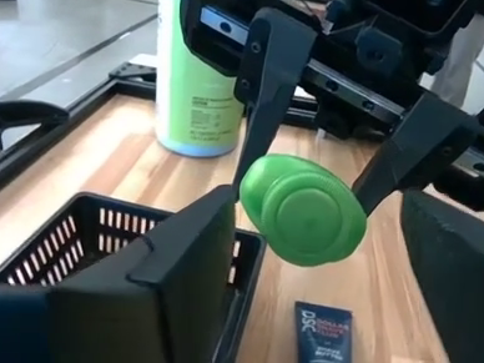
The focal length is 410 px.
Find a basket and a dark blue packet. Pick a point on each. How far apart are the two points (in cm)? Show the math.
Basket: pixel (56, 255), depth ≈ 29.2 cm
Dark blue packet: pixel (322, 321), depth ≈ 30.3 cm
Gap across the image ≈ 20.1 cm
Depth gap = 30.3 - 29.2 = 1.1 cm
Distance = √(gap across the image² + depth gap²) = √(20.1² + 1.1²) = 20.1 cm
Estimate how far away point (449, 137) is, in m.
0.173
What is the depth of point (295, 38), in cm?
17.4
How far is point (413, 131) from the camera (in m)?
0.171
